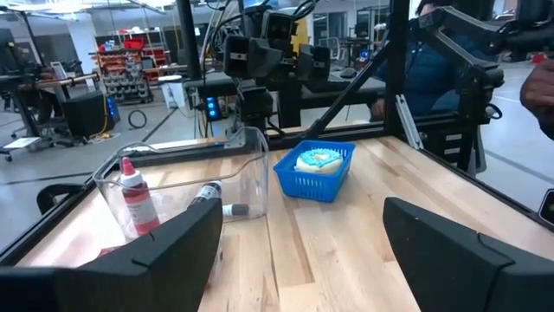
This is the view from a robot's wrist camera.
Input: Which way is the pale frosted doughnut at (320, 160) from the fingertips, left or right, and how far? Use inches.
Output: right: 2.3 inches
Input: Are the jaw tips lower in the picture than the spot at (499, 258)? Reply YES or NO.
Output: NO
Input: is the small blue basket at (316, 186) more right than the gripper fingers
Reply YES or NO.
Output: YES
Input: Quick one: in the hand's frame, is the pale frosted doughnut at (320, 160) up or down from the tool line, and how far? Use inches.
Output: down: 4.4 inches
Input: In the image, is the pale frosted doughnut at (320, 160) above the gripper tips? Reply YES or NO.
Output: YES
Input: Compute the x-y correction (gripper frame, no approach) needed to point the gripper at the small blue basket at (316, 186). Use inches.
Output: right: 1.9 inches, down: 5.7 inches
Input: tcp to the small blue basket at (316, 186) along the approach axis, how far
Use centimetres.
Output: around 32.2 centimetres
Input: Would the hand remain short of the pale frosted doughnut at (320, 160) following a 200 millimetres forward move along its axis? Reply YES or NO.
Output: YES
